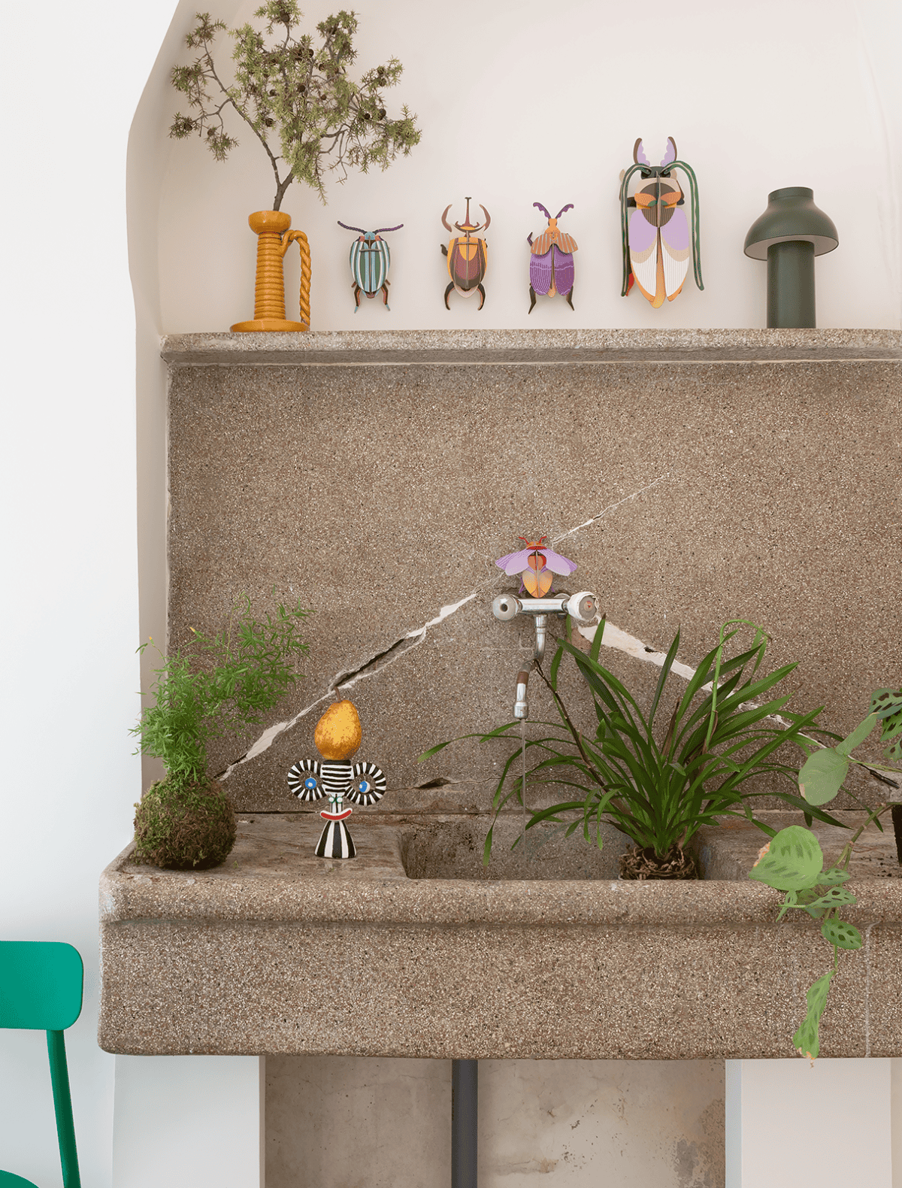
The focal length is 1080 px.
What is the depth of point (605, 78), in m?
1.783
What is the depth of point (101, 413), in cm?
159.6
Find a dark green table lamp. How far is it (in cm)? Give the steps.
Pixel: (791, 252)
Endpoints: (789, 325), (793, 186)
Span in the image = sqrt((793 - 789)**2 + (325 - 186)**2) = 139 px
Actual span ~ 22.1 cm
Distance = focal length * actual span / span in the image = 1080 * 22.1 / 139 = 171.7 cm
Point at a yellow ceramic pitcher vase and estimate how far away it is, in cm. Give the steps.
Pixel: (275, 274)
Endpoints: (276, 210), (277, 329)
Span in the image = sqrt((277 - 276)**2 + (329 - 210)**2) = 119 px
Actual span ~ 18.7 cm
Distance = focal length * actual span / span in the image = 1080 * 18.7 / 119 = 169.7 cm
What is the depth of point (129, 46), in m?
1.596
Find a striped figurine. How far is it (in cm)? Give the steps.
Pixel: (337, 778)
Endpoints: (335, 856), (339, 701)
Span in the image = sqrt((339 - 335)**2 + (856 - 701)**2) = 155 px
Actual span ~ 21.6 cm
Distance = focal length * actual span / span in the image = 1080 * 21.6 / 155 = 150.5 cm
